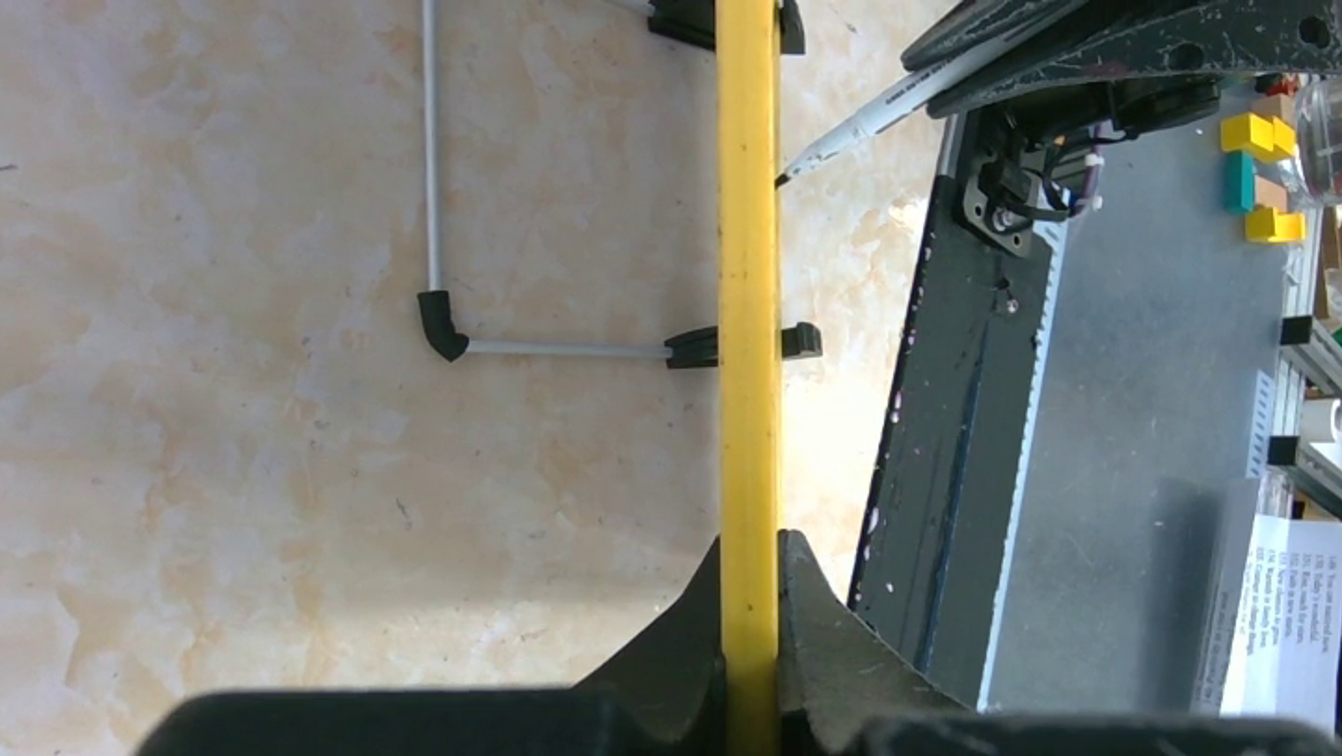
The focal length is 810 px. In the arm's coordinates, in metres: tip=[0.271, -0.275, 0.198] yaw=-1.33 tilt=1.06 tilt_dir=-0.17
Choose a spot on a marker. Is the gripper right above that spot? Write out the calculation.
Marker: pixel (933, 79)
Spot straight below the gripper: (465, 520)
Offset right in the picture ≈ 0.092 m
Offset up in the picture ≈ 0.136 m
Picture right, in the arm's axes = (cos(yaw), sin(yaw)) = (cos(-1.33), sin(-1.33)) = (0.238, -0.971)
Picture up, in the arm's axes = (-sin(yaw), cos(yaw)) = (0.971, 0.238)
Move = offset right × picture right + offset up × picture up = 0.092 × (0.238, -0.971) + 0.136 × (0.971, 0.238) = (0.154, -0.057) m
New position = tip + move = (0.271, -0.275) + (0.154, -0.057) = (0.425, -0.332) m
Length of the move = √(0.154² + (-0.057)²) = 0.164 m
Lined up (within 0.02 m)? 0.164 ≥ 0.02, so no
